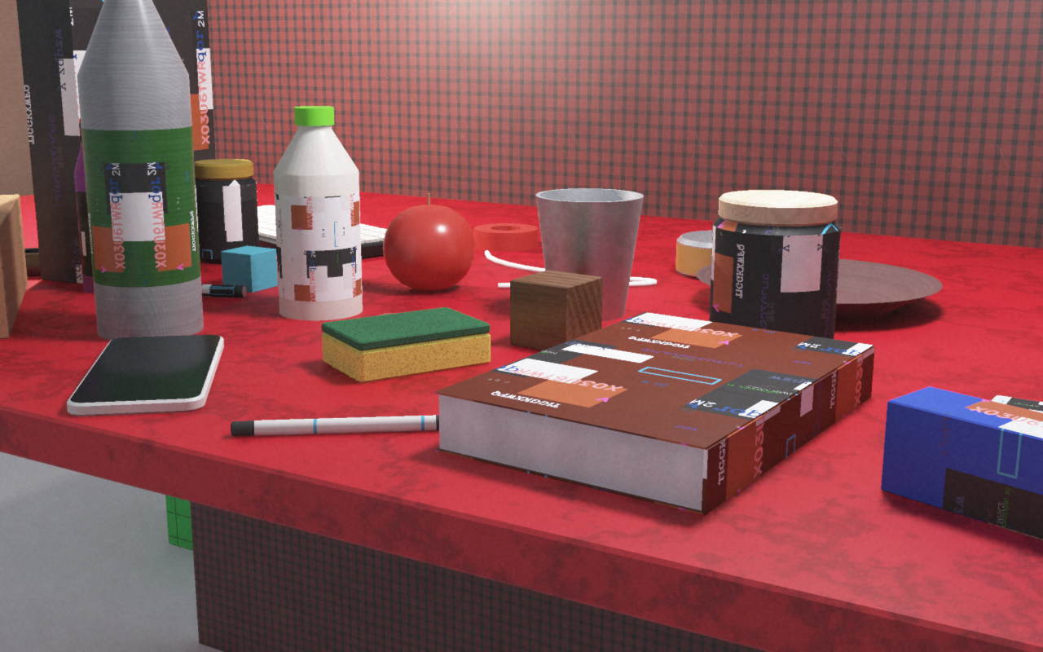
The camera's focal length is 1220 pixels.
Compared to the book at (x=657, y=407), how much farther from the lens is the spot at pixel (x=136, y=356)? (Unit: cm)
18.9 centimeters

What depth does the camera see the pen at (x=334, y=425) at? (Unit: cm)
67.3 centimeters

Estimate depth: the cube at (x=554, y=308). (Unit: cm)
84.3 centimeters

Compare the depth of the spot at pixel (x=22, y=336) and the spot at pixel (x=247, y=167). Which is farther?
the spot at pixel (x=247, y=167)

